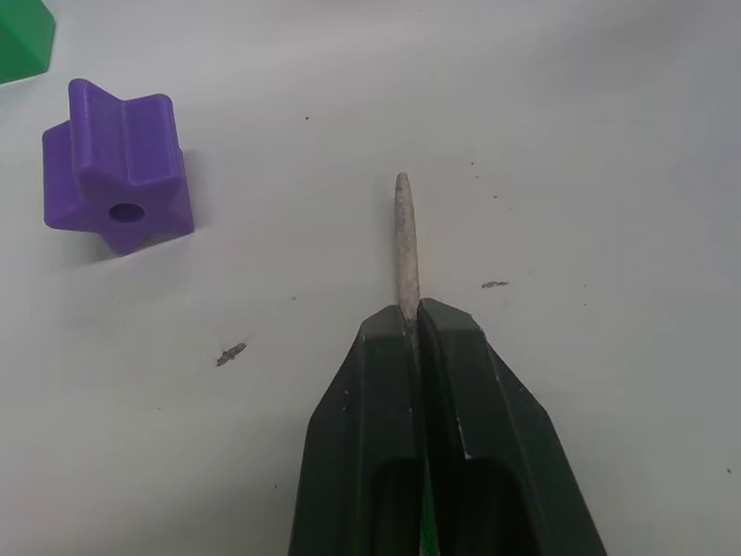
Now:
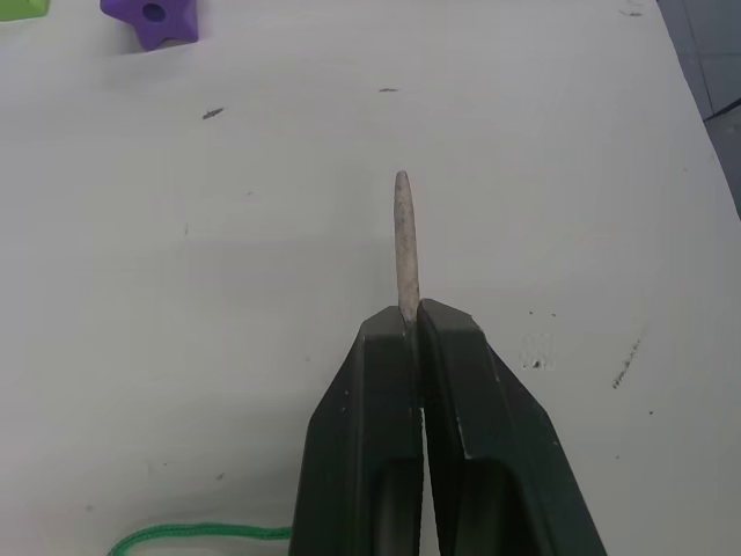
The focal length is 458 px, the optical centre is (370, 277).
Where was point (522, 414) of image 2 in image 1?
on the gripper
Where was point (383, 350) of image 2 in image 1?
on the gripper
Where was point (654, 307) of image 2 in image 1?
out of view
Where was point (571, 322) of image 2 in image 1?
out of view
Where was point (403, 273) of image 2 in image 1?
moved
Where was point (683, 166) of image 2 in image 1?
out of view
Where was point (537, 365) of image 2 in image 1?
out of view
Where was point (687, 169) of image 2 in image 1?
out of view
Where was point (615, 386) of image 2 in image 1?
out of view
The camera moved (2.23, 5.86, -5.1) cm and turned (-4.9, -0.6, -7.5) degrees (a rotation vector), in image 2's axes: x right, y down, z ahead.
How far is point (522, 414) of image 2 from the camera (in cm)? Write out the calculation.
Match in image 1: it moves with the camera, so can't triangulate
Depth ≈ 6.5 cm
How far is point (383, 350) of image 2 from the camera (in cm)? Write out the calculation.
Match in image 1: it moves with the camera, so can't triangulate
Depth ≈ 7.4 cm
